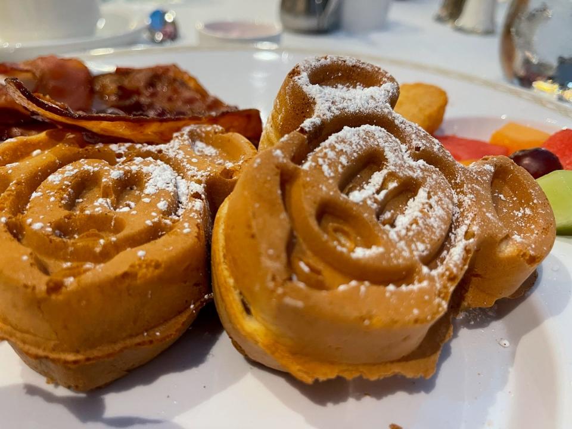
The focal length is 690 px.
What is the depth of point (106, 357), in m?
0.193
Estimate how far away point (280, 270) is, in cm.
17.8
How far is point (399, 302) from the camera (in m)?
0.181
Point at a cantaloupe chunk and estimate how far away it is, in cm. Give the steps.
Position in the image: (518, 137)
Edges: (490, 137), (549, 136)
Apparent span = √((549 - 490)² + (137 - 136)²) = 59 px
Real span ≈ 2.6 cm
Distance from the camera = focal length × real span / apparent span = 690 × 2.6 / 59 = 30.4 cm
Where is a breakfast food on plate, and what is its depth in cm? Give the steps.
Position in the image: (364, 233)
Edges: (211, 261), (545, 199)
Apparent span = √((545 - 211)² + (261 - 199)²) = 340 px
Real span ≈ 9.4 cm
Distance from the camera = focal length × real span / apparent span = 690 × 9.4 / 340 = 19.1 cm
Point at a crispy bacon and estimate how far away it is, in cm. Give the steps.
Position in the image: (131, 122)
Edges: (14, 99), (260, 133)
Apparent span = √((260 - 14)² + (133 - 99)²) = 248 px
Real span ≈ 8.6 cm
Distance from the camera = focal length × real span / apparent span = 690 × 8.6 / 248 = 23.9 cm
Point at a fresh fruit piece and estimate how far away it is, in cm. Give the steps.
Position in the image: (469, 148)
Edges: (437, 138), (507, 154)
Apparent span = √((507 - 437)² + (154 - 138)²) = 72 px
Real span ≈ 3.2 cm
Distance from the camera = focal length × real span / apparent span = 690 × 3.2 / 72 = 30.7 cm
